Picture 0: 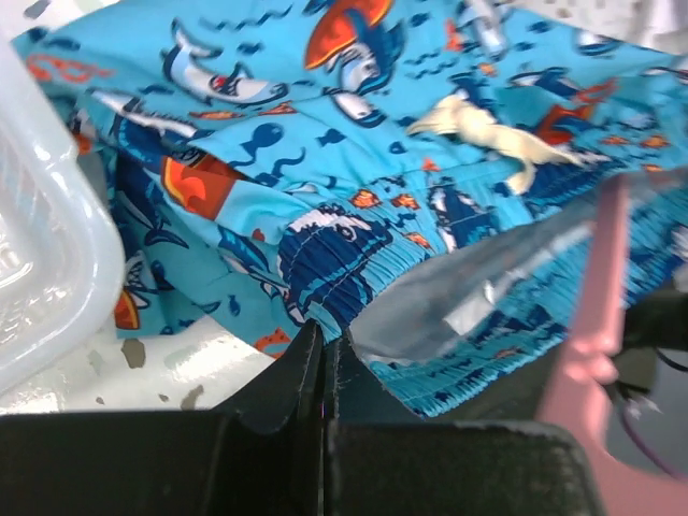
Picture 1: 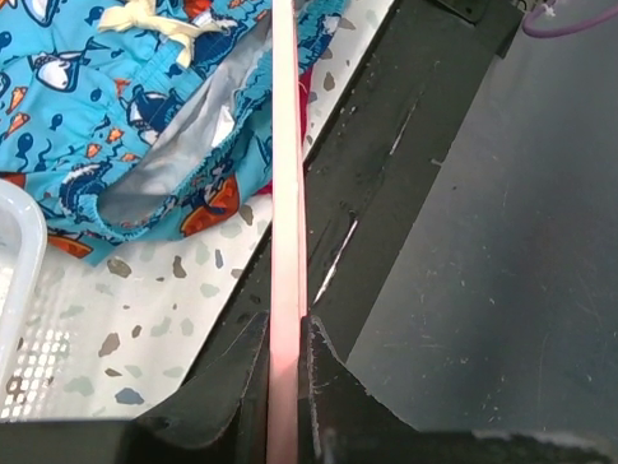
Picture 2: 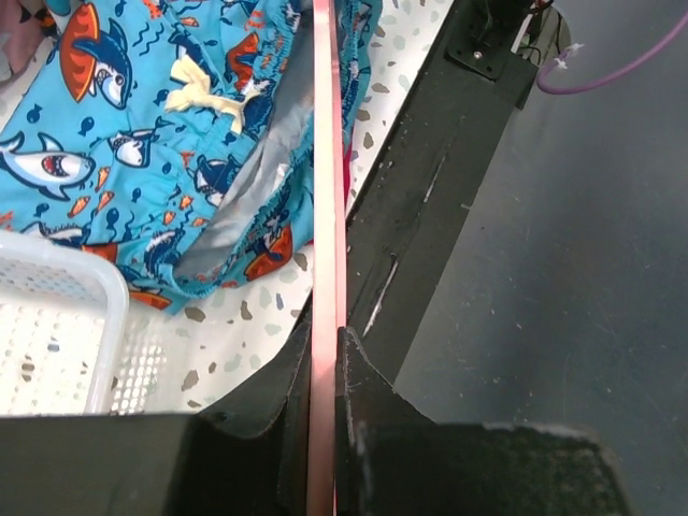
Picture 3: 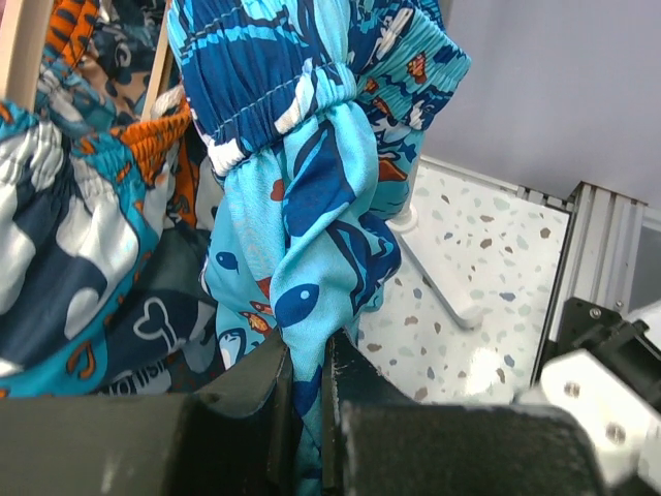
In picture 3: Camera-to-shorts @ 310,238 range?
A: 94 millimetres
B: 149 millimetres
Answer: A
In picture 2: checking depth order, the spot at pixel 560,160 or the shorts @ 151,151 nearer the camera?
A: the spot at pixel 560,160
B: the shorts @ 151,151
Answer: B
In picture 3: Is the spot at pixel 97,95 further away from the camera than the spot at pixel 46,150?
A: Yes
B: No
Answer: A
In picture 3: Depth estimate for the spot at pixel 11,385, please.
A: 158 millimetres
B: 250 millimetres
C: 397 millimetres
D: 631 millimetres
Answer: A
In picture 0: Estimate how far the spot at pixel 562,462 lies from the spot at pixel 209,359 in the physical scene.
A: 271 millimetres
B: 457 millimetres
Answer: A
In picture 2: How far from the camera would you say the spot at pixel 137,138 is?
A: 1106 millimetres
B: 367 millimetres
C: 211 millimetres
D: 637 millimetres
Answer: B
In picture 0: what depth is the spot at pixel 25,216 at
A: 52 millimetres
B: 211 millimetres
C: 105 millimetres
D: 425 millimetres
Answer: B
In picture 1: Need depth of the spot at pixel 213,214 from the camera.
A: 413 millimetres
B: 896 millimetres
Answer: A
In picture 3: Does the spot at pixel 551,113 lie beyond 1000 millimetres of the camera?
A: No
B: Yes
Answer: A
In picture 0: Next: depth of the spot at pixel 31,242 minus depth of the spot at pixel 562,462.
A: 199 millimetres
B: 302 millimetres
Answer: A
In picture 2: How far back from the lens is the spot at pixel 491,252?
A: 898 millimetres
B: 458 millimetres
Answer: B
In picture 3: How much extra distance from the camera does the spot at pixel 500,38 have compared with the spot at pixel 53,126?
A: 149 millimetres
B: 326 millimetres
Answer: B
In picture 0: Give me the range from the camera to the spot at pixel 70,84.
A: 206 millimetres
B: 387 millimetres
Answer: A
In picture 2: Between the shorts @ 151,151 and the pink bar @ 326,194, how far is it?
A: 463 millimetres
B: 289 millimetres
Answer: B
